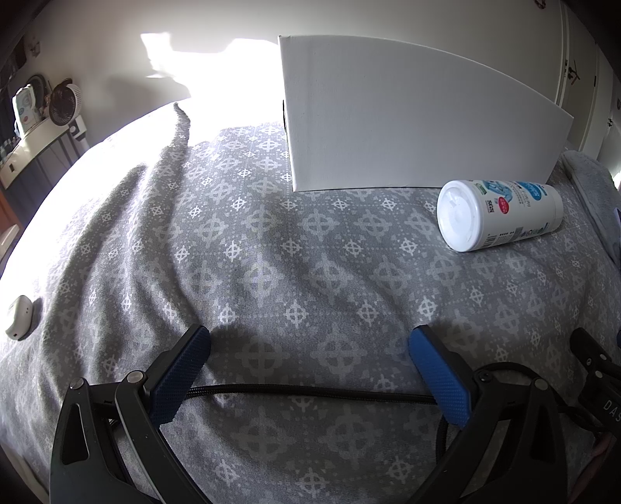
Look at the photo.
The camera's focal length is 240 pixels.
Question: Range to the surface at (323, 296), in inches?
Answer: That's 4.9 inches.

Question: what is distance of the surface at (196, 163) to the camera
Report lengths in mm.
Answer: It's about 225 millimetres away.

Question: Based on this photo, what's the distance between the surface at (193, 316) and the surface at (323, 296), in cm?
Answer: 7.3 centimetres or so.

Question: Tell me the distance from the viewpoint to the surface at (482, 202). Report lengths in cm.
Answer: It's 11.1 centimetres away.

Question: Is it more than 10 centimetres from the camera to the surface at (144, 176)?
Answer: yes

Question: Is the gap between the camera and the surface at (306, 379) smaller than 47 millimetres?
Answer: no

